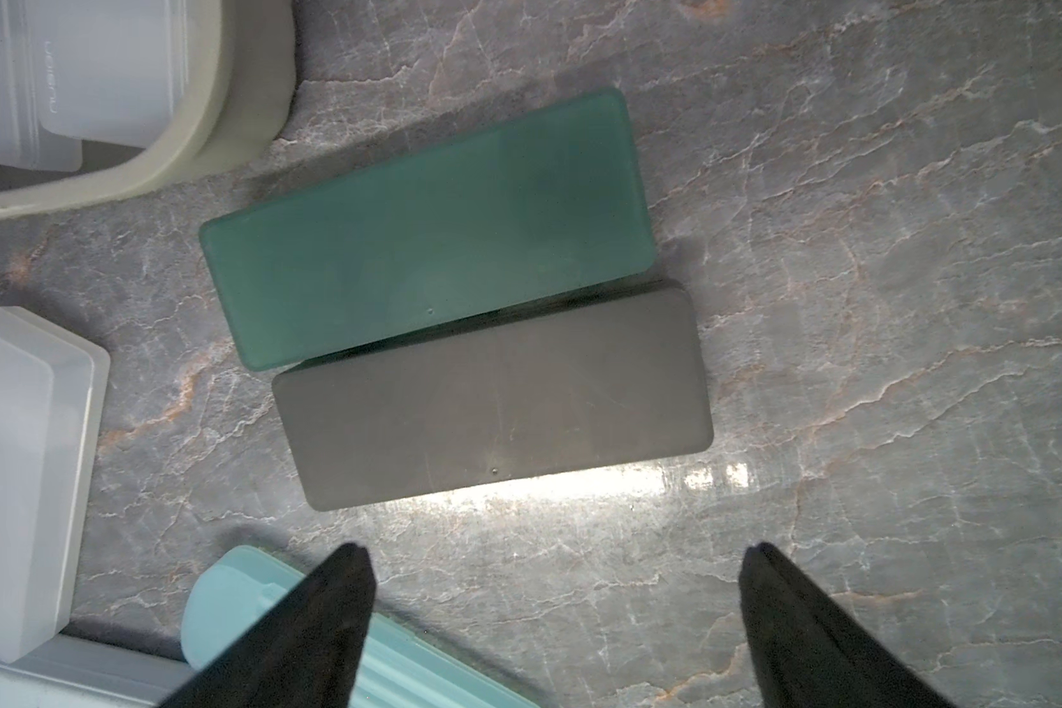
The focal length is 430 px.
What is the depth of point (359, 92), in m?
0.195
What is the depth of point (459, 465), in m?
0.193
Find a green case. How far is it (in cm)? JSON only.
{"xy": [499, 219], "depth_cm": 17.1}
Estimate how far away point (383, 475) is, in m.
0.198
